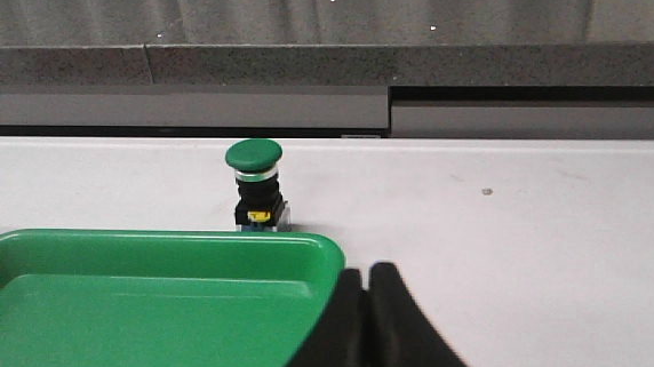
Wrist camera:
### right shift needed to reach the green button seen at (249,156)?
no

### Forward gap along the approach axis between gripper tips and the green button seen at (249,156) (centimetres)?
Something like 25.2 centimetres.

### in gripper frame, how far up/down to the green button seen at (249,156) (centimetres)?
The gripper should go 6.1 centimetres down.

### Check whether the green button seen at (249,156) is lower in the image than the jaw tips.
No.

